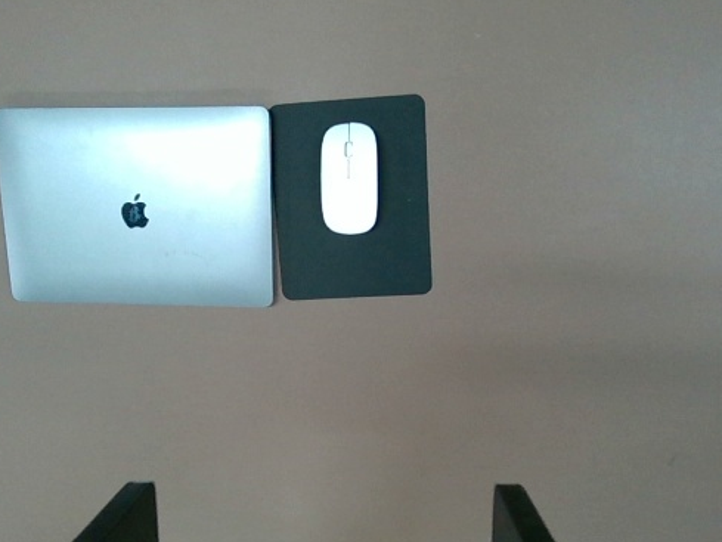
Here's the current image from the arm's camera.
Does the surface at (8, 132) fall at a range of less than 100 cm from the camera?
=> yes
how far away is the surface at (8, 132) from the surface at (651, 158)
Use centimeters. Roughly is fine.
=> 68
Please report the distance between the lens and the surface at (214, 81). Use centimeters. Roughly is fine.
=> 61
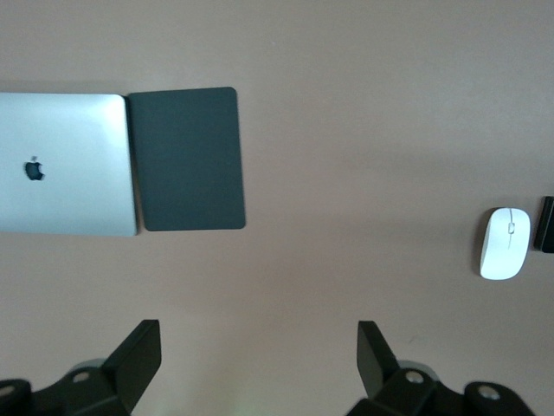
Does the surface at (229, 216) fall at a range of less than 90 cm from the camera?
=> yes
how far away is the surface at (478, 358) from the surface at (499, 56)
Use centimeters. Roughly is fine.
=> 47
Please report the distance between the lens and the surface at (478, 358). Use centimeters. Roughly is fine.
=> 56
